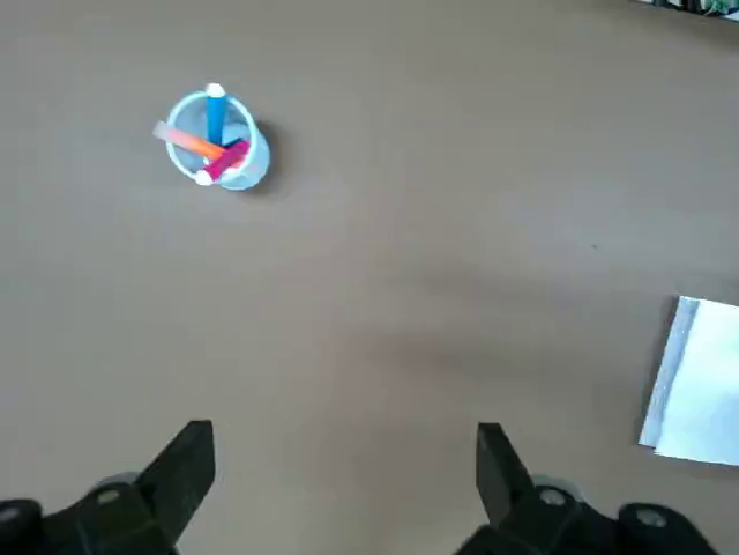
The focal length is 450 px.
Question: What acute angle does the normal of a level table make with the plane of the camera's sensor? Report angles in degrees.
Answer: 83

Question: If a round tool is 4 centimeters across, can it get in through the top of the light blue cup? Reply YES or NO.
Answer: YES.

